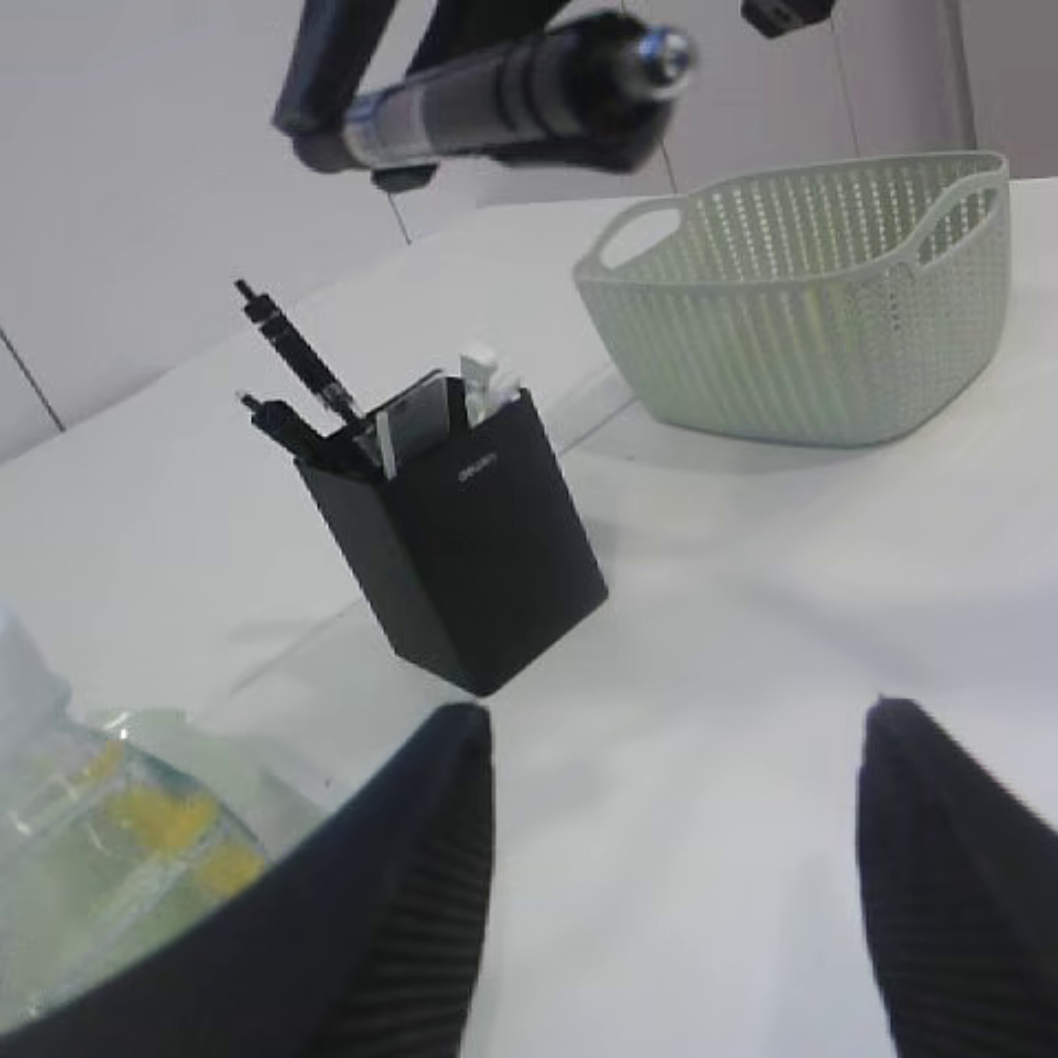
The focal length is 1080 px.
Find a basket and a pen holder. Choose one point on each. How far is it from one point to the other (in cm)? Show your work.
Basket: at (821, 303), depth ~ 46.7 cm
Pen holder: at (468, 552), depth ~ 42.2 cm
Gap in the image plane ~ 17.8 cm
Depth gap = 46.7 - 42.2 = 4.5 cm
Distance = sqrt(gap in the image plane**2 + depth gap**2) = sqrt(17.8**2 + 4.5**2) = 18.4 cm
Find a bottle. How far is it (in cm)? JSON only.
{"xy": [87, 849], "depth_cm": 19.7}
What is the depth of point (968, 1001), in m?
0.084
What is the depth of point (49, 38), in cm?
93.0
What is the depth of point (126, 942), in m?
0.198
